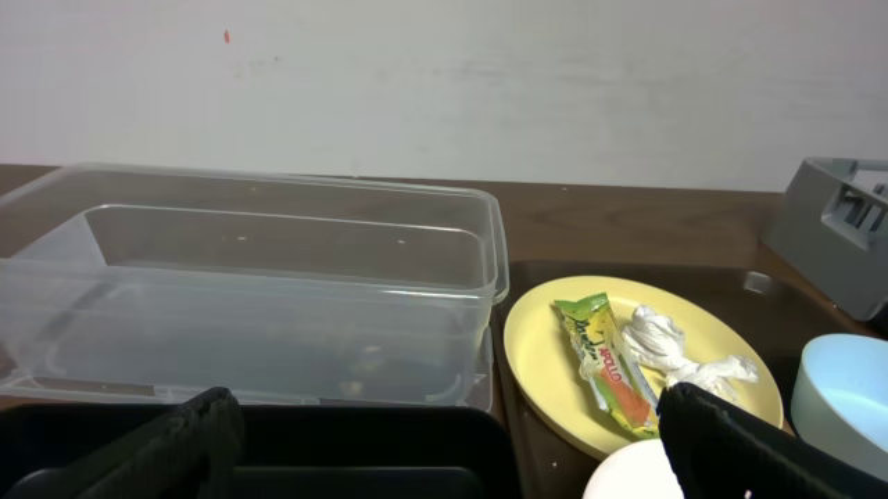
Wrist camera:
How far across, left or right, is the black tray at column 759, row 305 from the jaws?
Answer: 28.9 cm to the right
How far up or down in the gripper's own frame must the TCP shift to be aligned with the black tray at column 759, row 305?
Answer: 15.6 cm down
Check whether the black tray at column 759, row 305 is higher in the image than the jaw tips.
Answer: yes
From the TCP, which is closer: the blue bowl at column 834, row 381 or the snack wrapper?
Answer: the snack wrapper
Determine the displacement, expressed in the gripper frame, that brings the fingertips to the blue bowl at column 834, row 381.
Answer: 27.3 cm to the right / 15.0 cm down / 17.2 cm forward
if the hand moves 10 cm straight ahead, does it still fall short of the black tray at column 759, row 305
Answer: yes
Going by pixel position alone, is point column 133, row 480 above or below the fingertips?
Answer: below
